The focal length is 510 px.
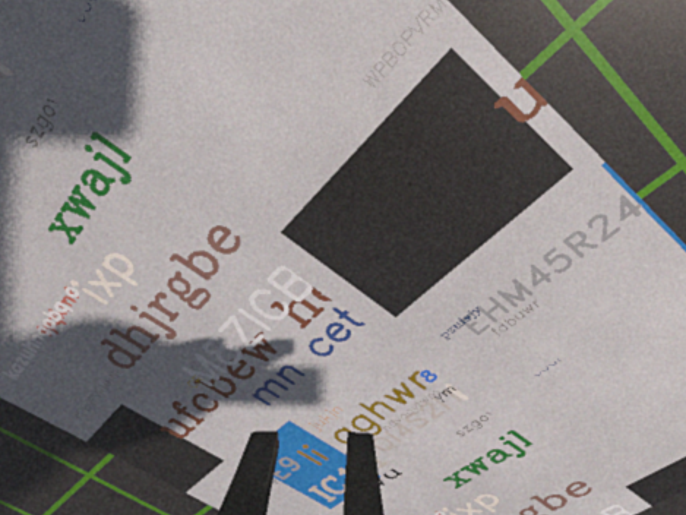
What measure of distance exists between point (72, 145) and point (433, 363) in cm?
13.1

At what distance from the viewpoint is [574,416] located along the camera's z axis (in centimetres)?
18.5

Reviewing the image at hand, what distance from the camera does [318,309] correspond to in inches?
6.58

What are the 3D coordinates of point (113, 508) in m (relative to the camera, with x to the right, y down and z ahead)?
(-0.103, 0.113, 0.237)

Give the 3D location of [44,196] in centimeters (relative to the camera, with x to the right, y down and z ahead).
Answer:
(-8.8, -1.8, 15.2)

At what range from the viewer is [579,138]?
130mm

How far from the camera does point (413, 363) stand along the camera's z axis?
17.7 cm

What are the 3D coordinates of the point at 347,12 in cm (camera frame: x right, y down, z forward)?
(0.1, -5.9, 11.8)

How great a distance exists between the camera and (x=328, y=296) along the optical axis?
0.16 meters

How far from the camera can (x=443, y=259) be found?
0.15m

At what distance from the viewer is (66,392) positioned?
198 mm

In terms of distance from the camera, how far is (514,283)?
0.511 feet

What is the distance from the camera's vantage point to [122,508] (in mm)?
237
